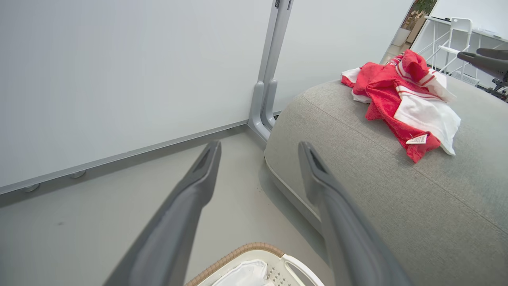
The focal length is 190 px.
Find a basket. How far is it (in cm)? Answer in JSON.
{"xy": [262, 251], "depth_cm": 35.6}
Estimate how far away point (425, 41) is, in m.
2.532
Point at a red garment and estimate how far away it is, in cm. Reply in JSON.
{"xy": [380, 78], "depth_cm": 35.8}
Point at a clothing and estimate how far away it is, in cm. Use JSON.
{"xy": [403, 87], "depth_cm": 32.4}
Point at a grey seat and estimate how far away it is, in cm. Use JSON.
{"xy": [433, 201], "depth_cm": 28.7}
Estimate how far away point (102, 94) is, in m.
0.421
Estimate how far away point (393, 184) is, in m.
0.319
